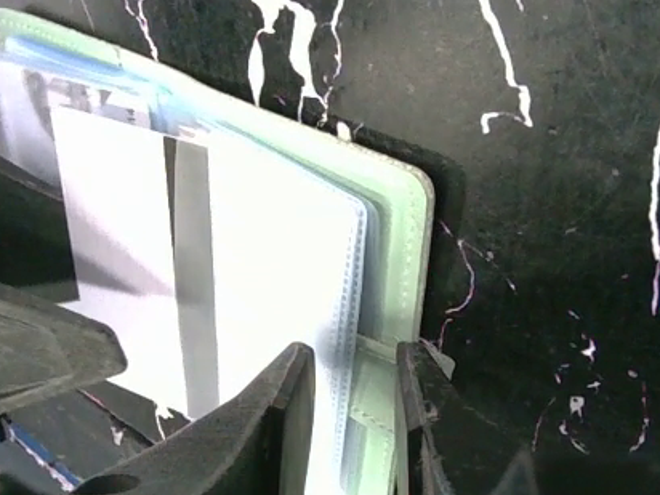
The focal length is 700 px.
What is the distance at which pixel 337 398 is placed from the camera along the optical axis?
0.17 meters

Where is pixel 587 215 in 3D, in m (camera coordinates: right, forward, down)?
(0.045, 0.117, -0.006)

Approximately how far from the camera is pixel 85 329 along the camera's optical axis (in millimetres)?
159

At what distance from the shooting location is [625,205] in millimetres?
112

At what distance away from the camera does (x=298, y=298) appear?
0.531ft

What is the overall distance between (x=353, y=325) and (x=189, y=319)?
0.05m

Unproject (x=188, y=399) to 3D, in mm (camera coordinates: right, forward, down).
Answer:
(-41, 203, 44)

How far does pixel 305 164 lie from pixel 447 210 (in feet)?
0.11

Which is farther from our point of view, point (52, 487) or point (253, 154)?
point (52, 487)

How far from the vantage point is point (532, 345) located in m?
0.14

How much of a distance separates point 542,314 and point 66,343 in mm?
104

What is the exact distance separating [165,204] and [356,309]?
2.27 inches

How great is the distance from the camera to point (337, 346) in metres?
0.16

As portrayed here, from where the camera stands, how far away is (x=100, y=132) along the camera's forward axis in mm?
183

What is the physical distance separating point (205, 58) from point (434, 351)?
0.09 metres

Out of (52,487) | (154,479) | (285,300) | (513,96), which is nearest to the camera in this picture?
(154,479)

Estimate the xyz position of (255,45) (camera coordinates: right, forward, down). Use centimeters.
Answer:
(-1.6, 15.6, -4.4)

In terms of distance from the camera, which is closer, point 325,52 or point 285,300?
point 325,52

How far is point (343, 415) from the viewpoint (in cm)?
17.1

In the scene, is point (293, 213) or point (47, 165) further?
point (47, 165)

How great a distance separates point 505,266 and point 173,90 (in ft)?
0.31

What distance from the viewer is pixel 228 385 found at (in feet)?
0.62

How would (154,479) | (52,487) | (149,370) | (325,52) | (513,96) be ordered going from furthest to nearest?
(52,487) → (149,370) → (325,52) → (513,96) → (154,479)
